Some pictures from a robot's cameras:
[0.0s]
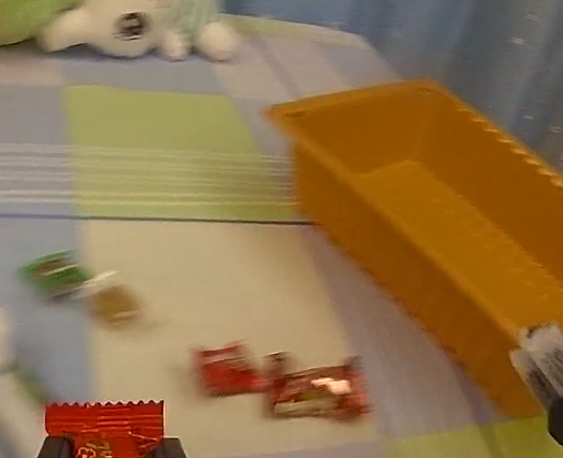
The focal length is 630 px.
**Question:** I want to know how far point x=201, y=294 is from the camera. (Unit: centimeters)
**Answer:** Around 35.4 cm.

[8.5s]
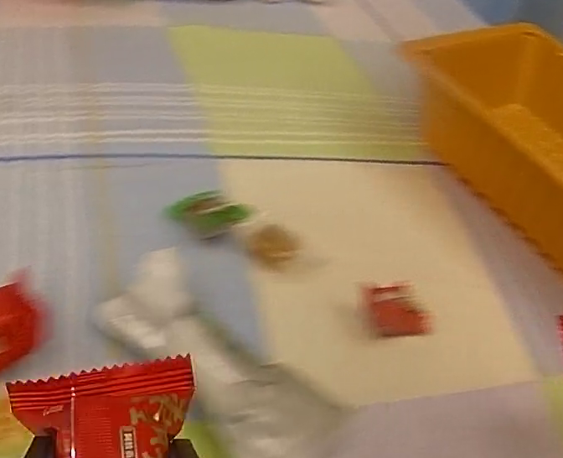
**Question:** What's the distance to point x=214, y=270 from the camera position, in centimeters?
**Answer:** Around 30.7 cm.

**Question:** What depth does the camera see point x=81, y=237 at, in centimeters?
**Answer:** Around 30.3 cm.

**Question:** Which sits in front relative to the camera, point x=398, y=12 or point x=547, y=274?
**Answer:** Point x=547, y=274.

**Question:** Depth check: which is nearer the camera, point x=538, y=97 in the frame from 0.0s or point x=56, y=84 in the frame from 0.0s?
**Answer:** Point x=56, y=84 in the frame from 0.0s.

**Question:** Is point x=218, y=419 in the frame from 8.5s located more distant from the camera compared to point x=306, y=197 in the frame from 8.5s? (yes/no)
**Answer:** No.

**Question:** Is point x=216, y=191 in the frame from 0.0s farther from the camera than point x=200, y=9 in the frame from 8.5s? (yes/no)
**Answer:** No.

